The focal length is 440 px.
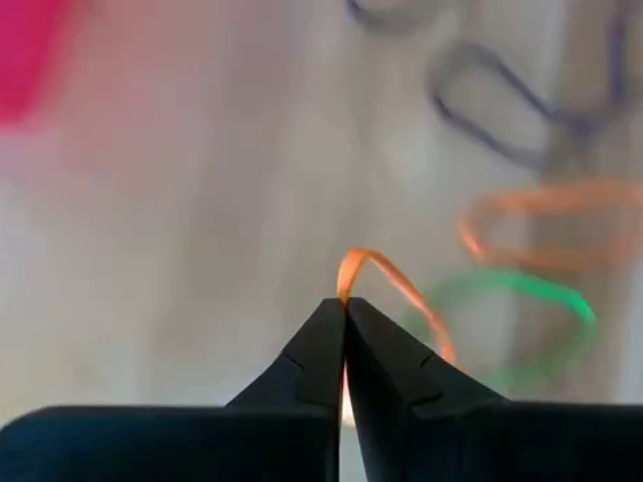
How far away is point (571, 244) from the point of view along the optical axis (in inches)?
6.73

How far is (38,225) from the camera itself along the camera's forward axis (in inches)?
6.72

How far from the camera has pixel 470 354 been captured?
166 mm

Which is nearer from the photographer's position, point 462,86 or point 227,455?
point 227,455

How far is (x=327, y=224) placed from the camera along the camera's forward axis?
172 mm

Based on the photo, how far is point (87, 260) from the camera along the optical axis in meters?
0.169

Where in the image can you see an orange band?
(393,288)

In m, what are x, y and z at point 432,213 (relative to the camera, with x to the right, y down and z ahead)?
(0.043, -0.011, 0.172)

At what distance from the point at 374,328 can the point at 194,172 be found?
11.6 centimetres

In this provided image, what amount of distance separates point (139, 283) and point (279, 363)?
4.59 inches

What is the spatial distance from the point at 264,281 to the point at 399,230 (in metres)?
0.056

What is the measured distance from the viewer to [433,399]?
0.196 ft

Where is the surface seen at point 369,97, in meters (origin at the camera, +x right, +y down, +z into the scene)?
(0.019, -0.059, 0.178)

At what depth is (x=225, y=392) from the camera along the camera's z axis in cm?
16.3

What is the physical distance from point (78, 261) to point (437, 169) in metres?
0.148

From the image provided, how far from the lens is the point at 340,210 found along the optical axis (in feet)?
0.565

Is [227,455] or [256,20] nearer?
[227,455]
